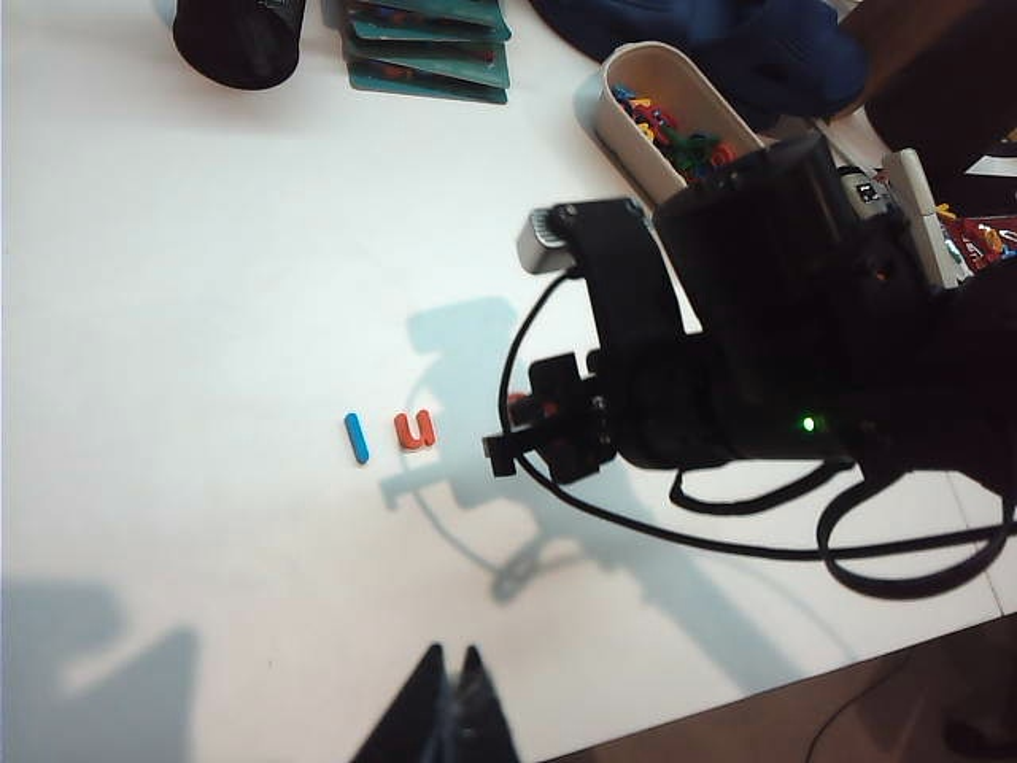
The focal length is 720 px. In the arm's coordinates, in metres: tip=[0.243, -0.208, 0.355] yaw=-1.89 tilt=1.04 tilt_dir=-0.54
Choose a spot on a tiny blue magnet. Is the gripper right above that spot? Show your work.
Tiny blue magnet: pixel (351, 420)
Going straight down, the gripper lands at: (266, 744)
Error right in the picture ≈ 0.016 m
Error up in the picture ≈ 0.176 m
Picture right, in the arm's axes = (cos(yaw), sin(yaw)) = (cos(-1.89), sin(-1.89)) = (-0.314, -0.949)
Picture up, in the arm's axes = (-sin(yaw), cos(yaw)) = (0.949, -0.314)
Move = error right * picture right + error up * picture up = 0.016 * (-0.314, -0.949) + 0.176 * (0.949, -0.314) = (0.162, -0.070) m
Goal = tip + move = (0.243, -0.208) + (0.162, -0.070) = (0.405, -0.278) m
Distance to move = sqrt(0.162^2 + (-0.070)^2) = 0.176 m
Lined up (within 0.02 m)? 0.176 >= 0.02, so no
